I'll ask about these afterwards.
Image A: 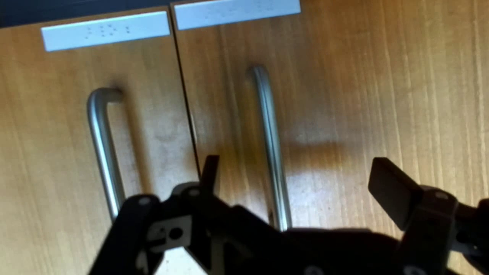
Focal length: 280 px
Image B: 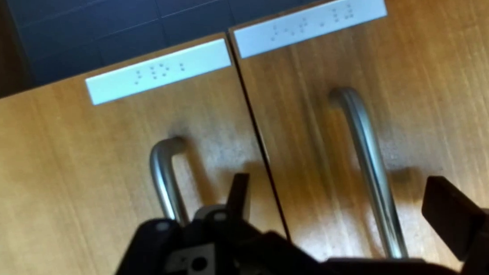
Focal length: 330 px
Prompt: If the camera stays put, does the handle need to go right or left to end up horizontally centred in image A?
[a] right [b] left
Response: [a] right

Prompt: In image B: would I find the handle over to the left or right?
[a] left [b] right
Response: [b] right

